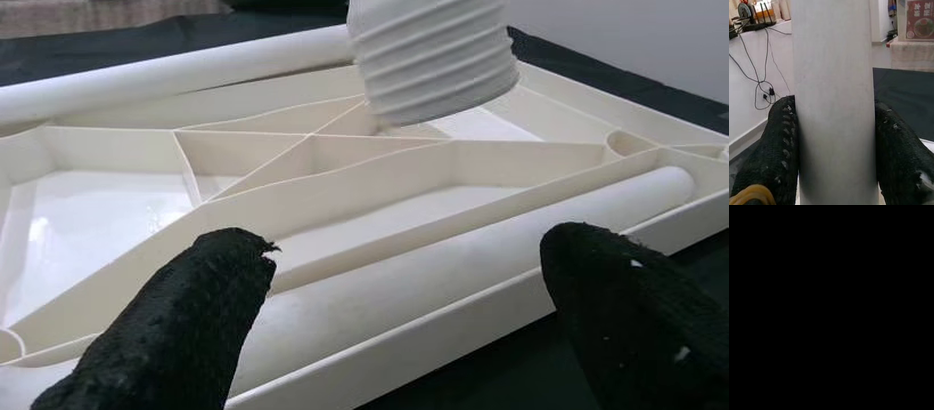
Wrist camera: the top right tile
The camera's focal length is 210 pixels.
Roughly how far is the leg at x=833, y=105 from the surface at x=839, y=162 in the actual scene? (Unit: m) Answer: Roughly 0.021 m.
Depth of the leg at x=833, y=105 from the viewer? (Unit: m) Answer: I'd estimate 0.073 m.
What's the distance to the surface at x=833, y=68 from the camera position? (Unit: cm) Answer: The camera is 7.2 cm from the surface at x=833, y=68.
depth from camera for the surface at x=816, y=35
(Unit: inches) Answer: Maybe 2.8 in.
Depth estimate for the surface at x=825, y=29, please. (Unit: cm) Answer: The camera is 7.0 cm from the surface at x=825, y=29.
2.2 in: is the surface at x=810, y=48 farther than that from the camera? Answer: yes
